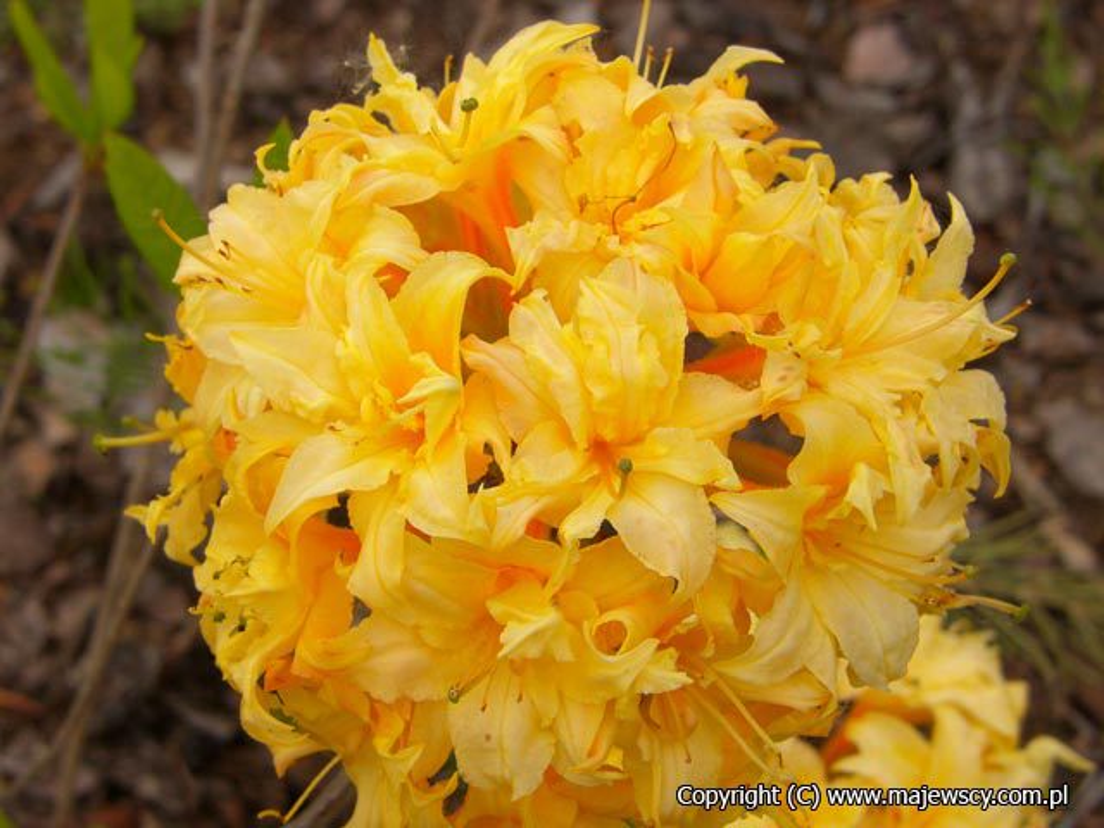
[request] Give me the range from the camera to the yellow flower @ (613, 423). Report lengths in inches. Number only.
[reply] 11.9
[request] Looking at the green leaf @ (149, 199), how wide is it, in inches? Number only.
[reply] 0.5
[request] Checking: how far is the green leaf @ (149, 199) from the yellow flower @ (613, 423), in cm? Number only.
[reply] 11.7
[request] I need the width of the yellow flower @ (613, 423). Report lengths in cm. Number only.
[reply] 5.0
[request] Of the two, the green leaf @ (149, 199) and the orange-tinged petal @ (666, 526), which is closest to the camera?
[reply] orange-tinged petal
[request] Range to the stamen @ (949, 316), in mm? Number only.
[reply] 326
